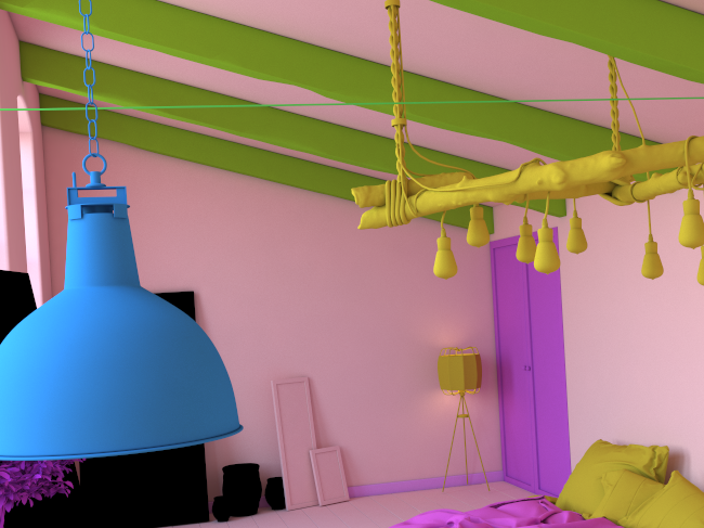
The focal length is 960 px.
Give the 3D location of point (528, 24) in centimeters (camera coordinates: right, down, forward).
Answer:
(80, -109, 441)

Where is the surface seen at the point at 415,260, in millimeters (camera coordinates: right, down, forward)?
(668, -32, 10103)

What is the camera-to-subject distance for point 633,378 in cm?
745

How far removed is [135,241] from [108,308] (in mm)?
7822

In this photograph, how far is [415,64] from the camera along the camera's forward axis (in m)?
6.15

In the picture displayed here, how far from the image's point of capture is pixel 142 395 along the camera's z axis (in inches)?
68.4

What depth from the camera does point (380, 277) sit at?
394 inches

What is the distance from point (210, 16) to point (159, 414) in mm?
4684

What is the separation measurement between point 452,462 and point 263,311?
8.40ft

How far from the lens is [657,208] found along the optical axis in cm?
702

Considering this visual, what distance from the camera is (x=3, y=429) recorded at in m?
1.74

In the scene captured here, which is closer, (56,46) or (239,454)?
(56,46)

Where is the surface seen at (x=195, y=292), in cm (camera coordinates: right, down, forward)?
(-155, 28, 957)

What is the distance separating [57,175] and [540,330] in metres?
4.86

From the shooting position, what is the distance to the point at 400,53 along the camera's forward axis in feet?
13.7

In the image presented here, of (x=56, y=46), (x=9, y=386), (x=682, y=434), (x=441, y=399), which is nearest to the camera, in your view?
(x=9, y=386)

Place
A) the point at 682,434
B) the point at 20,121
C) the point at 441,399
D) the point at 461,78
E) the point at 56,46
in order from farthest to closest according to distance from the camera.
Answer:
the point at 441,399 > the point at 20,121 > the point at 56,46 > the point at 682,434 > the point at 461,78

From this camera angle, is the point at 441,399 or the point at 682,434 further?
the point at 441,399

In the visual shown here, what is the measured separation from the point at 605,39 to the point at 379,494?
647cm

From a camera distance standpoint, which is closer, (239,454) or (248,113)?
(248,113)

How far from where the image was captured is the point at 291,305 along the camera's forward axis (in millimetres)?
9784

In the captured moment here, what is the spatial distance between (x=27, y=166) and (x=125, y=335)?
697 centimetres

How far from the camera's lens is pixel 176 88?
7785mm
